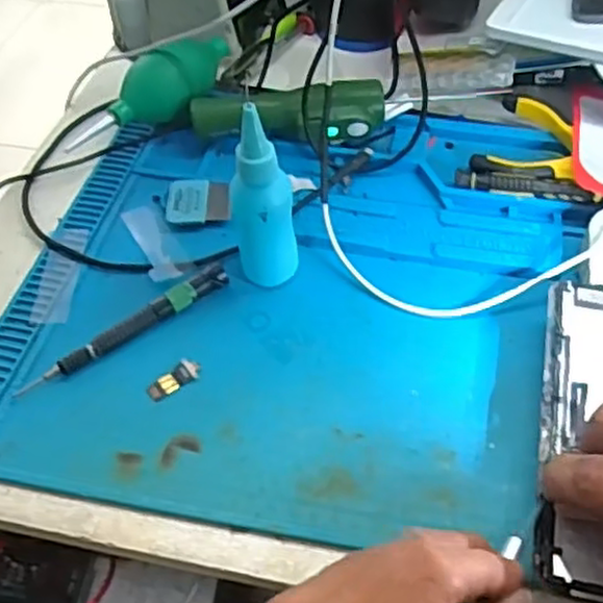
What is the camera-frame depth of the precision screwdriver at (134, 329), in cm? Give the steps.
Edge pixels: (16, 396), (223, 267)
Physical size parallel to the image plane ≈ 14.1 cm
Size in pixels = √((223 - 16)² + (396 - 267)²) = 244 px
Focal length ≈ 740 px
Depth = focal length · physical size / size in pixels = 740 · 14.1 / 244 = 42.8 cm
